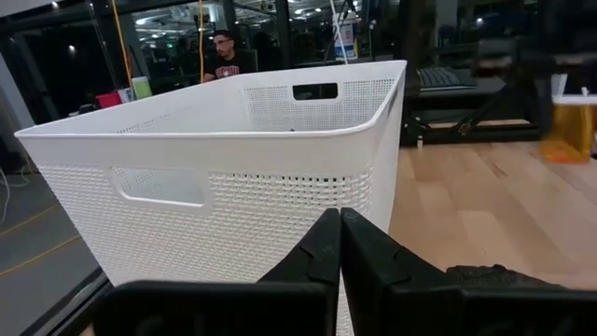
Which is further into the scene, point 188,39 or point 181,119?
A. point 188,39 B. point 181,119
A
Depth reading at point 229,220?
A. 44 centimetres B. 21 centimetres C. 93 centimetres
B
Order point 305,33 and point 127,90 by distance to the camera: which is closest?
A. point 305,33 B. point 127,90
B
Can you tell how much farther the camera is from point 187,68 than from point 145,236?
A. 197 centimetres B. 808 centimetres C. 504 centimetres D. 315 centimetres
D
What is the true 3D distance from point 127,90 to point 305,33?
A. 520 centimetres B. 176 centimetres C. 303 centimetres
B
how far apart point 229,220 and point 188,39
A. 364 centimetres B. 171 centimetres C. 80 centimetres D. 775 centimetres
A
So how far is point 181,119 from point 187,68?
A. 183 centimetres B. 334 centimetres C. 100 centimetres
B
